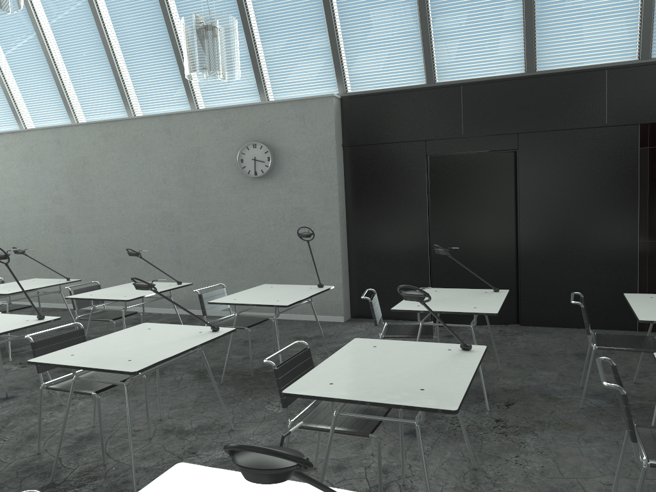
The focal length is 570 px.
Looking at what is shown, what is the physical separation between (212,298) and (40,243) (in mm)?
4483

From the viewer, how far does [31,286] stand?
566 centimetres

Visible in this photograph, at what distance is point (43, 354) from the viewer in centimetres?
330

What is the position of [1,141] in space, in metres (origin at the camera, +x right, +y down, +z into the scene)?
(-4.68, -1.50, 8.14)

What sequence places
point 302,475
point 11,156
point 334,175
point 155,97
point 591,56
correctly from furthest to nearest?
point 11,156 > point 155,97 > point 334,175 > point 591,56 > point 302,475

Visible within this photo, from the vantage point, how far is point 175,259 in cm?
721

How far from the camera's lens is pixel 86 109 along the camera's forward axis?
7734 mm

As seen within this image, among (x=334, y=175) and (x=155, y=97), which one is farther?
(x=155, y=97)

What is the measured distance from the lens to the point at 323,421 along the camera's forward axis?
2.60 metres

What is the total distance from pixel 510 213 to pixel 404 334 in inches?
95.1

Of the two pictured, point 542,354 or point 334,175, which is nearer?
point 542,354

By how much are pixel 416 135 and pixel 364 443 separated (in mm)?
3716

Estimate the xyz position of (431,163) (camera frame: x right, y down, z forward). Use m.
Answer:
(1.07, -0.85, 5.85)

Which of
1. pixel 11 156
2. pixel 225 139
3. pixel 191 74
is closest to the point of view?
pixel 191 74

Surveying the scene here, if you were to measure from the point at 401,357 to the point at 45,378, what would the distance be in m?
3.47

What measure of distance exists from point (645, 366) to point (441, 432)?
2.10m

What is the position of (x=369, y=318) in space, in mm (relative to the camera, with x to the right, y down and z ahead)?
(477, 832, 6555)

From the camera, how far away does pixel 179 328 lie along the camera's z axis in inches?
138

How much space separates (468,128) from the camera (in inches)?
232

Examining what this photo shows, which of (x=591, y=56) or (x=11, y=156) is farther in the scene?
(x=11, y=156)

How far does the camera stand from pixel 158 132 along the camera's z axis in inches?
280

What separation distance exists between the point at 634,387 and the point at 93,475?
140 inches

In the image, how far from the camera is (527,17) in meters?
5.43
